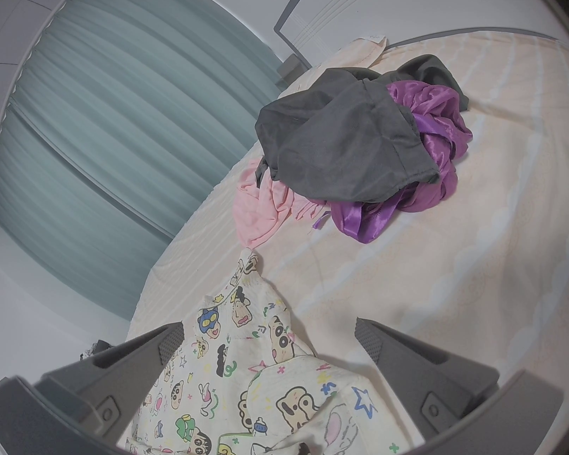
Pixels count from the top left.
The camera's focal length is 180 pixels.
Which has the lower depth value, the spot at column 165, row 226 or the spot at column 149, row 314? Reply in plain English.
The spot at column 149, row 314 is closer.
please estimate depth for the spot at column 372, row 194
Measure in cm. No need to be exact. Reply in plain English.
15 cm from the camera.
The spot at column 214, row 366 — depth in cm? No need to be exact. Reply in plain English.
21 cm.
Which would the camera see as farther away: the spot at column 218, row 339 or the spot at column 285, row 77? Reply in plain English.
It's the spot at column 285, row 77.
Say whether the spot at column 237, row 328 is located less than 28 cm from the camera that shot this. True or false?
true
Please give distance of the spot at column 149, row 314 from the spot at column 372, row 194. Measure in cm. No need to be exact. Reply in plain English.
The distance is about 88 cm.
What is the Euclidean distance between the spot at column 214, row 366 and the spot at column 165, row 226 in cm? No need to be exact. Reply in plain English.
Somewhere around 153 cm.
